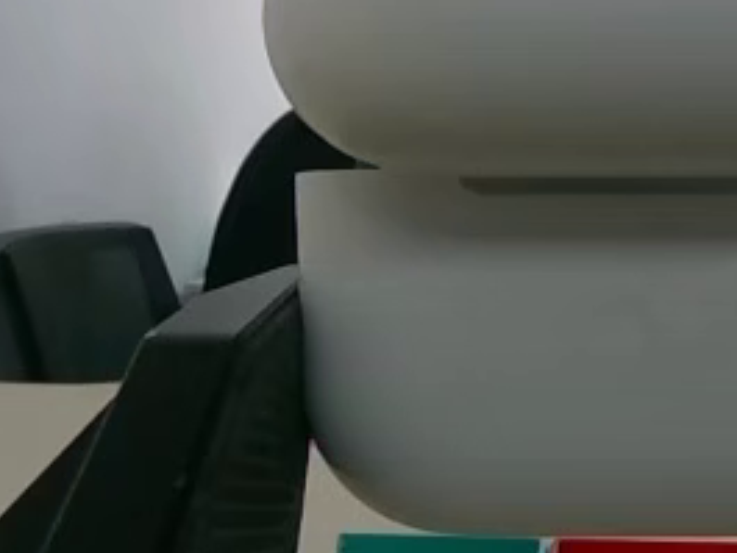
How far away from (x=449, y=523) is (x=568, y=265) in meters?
0.025

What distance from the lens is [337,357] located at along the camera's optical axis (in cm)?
8.9

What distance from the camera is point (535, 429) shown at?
0.085 m

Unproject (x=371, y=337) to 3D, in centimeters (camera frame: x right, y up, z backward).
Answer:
(0.0, -0.5, -8.8)

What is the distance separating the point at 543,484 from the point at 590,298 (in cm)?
1.6

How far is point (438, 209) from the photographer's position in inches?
3.36

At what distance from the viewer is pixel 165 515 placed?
0.066 metres

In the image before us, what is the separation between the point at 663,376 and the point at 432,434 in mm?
19

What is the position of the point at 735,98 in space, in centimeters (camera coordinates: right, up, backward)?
(2.5, 1.2, -7.1)

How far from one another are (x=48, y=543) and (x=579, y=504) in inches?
1.60

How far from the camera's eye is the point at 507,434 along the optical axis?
8.6 cm

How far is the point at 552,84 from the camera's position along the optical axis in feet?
0.239

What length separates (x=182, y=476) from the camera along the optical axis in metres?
0.068

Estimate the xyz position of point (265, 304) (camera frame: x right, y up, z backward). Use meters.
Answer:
(-0.008, -0.002, -0.088)

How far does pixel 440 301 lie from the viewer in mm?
85

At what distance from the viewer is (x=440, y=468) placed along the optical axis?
0.088m
